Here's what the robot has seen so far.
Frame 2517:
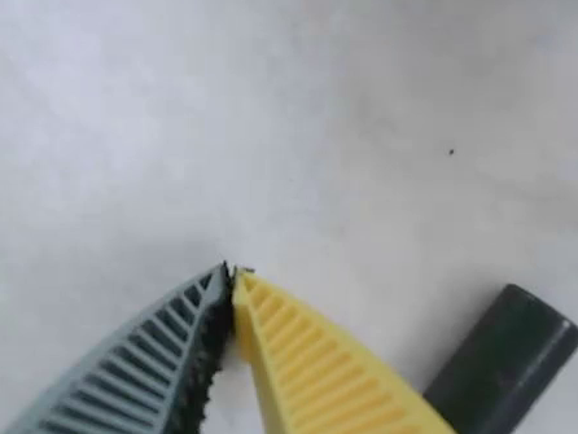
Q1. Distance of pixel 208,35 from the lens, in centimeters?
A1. 12.1 cm

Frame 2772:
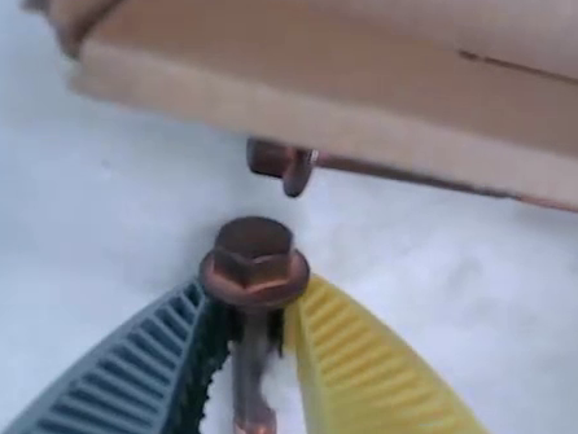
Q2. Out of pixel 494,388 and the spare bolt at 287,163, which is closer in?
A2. the spare bolt at 287,163

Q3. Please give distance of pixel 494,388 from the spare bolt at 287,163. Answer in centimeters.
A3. 8.1 cm

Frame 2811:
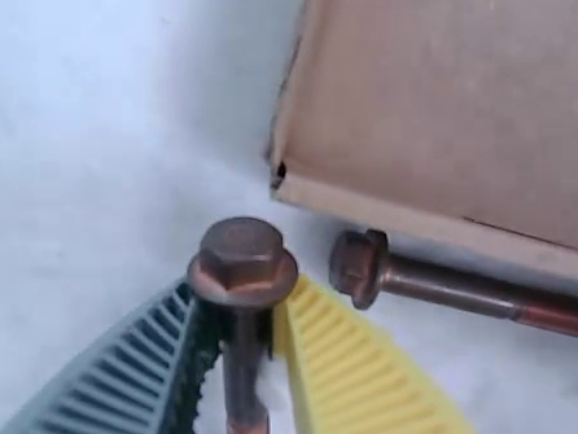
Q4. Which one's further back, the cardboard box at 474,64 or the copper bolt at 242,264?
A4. the cardboard box

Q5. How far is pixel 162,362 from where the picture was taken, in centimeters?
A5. 9.7 cm

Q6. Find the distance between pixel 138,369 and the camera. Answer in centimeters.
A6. 9.6 cm

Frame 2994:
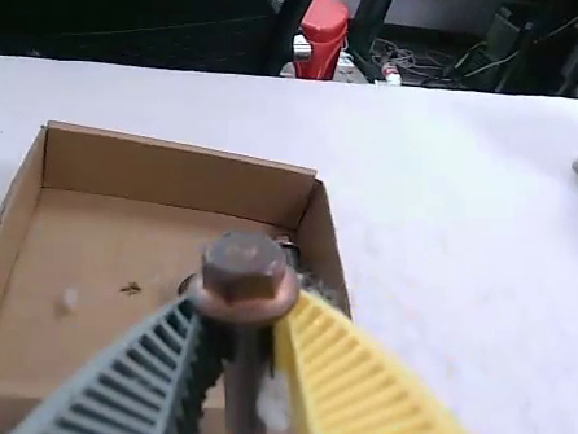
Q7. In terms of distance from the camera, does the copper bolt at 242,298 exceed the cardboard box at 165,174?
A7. no

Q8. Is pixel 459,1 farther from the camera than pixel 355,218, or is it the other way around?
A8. pixel 459,1

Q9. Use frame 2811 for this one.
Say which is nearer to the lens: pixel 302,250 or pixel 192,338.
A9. pixel 192,338

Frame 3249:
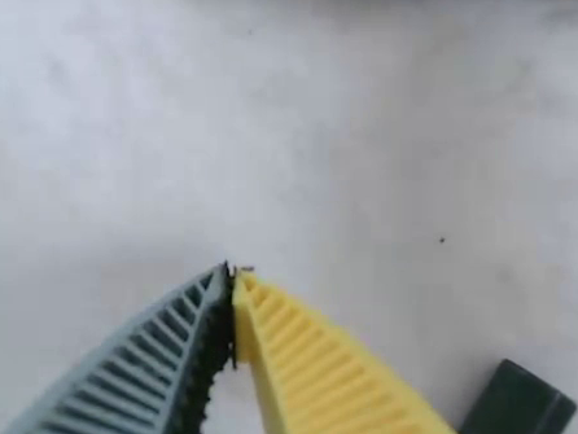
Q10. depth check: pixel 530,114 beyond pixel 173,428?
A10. yes

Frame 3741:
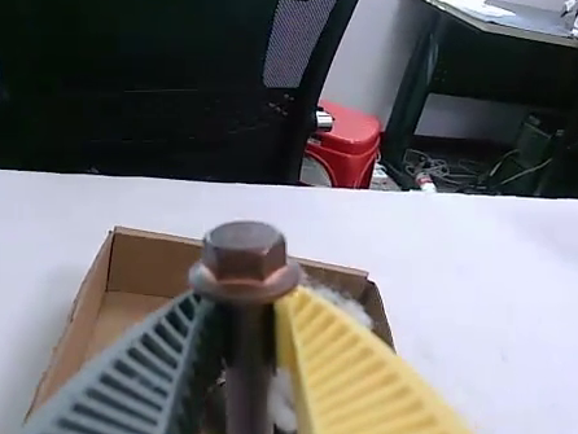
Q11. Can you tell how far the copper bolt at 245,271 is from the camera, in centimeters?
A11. 11.4 cm

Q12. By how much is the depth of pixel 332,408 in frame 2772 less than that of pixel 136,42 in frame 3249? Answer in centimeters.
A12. 5.3 cm

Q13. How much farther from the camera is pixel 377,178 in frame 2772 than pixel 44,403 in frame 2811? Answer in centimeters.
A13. 2.1 cm

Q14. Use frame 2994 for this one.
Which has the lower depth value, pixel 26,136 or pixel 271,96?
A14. pixel 26,136

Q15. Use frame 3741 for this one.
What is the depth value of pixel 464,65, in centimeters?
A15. 199.2 cm

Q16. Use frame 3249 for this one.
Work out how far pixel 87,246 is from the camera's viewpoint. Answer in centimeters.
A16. 14.5 cm

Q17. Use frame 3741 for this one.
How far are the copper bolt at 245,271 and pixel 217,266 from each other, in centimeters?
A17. 0.6 cm

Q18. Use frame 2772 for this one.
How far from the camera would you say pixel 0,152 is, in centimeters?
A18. 10.2 cm

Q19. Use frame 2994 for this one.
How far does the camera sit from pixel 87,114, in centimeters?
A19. 41.4 cm

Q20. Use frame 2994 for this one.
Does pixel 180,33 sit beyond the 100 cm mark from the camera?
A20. no

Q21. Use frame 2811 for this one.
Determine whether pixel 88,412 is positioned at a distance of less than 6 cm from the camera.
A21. no

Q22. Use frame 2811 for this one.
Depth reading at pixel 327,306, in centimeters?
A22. 11.4 cm

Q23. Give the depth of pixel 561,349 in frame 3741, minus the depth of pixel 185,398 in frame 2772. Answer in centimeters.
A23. 35.5 cm

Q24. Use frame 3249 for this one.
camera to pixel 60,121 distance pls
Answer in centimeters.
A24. 14.4 cm

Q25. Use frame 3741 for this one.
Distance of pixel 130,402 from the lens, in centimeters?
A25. 9.2 cm

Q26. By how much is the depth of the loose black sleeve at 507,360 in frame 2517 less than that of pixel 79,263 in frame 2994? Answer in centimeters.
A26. 19.2 cm

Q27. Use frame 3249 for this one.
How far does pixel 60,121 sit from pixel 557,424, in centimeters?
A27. 13.6 cm

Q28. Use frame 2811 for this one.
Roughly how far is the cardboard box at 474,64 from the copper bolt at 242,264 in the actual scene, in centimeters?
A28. 8.3 cm

